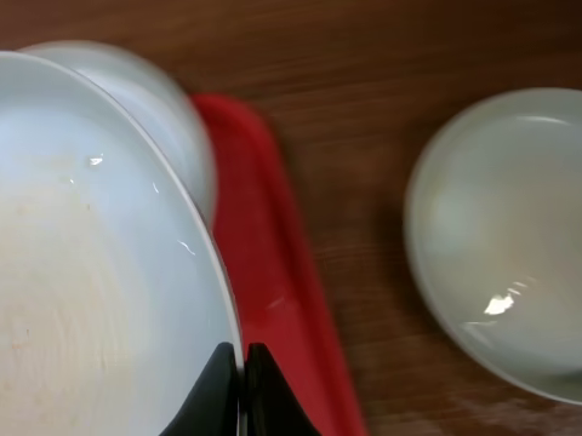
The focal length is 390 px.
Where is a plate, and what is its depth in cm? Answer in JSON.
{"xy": [520, 201], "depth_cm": 25.4}
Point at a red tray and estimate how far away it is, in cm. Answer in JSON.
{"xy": [257, 229], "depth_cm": 25.5}
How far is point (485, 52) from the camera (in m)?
0.28
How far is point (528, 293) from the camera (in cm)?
24.0
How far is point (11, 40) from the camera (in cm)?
29.6
